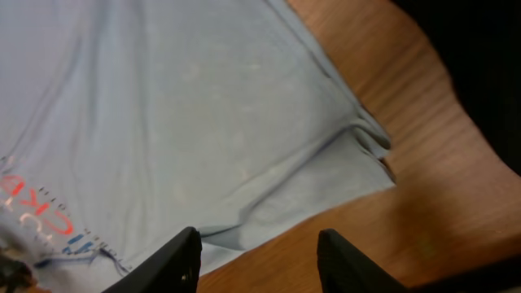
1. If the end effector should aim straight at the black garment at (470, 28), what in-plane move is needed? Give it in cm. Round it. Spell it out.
Right: thirteen centimetres, then up: seven centimetres.
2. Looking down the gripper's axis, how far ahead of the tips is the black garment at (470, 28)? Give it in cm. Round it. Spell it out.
Ten centimetres.
